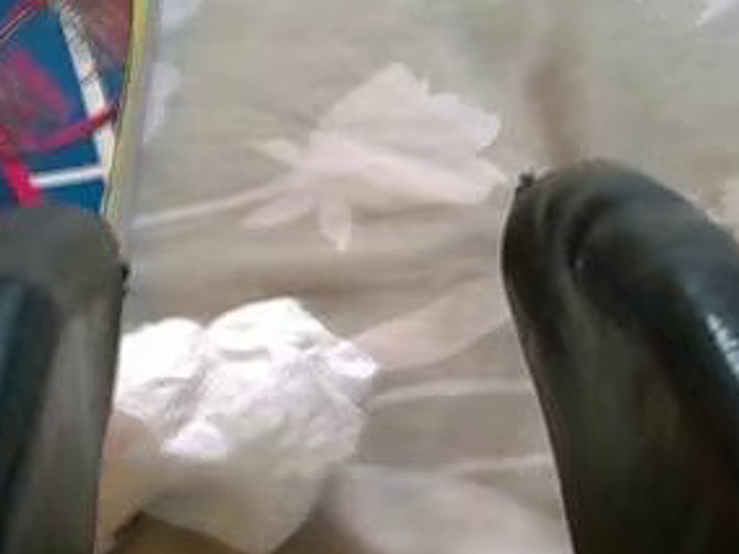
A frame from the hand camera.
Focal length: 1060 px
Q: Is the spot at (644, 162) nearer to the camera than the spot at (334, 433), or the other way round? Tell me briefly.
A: The nearer one is the spot at (334, 433).
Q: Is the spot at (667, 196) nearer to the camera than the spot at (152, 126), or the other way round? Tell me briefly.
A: The nearer one is the spot at (667, 196).
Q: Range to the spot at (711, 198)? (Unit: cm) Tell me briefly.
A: Maybe 21.7 centimeters.
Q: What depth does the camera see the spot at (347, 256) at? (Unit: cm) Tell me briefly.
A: Estimated at 21.9 centimeters.
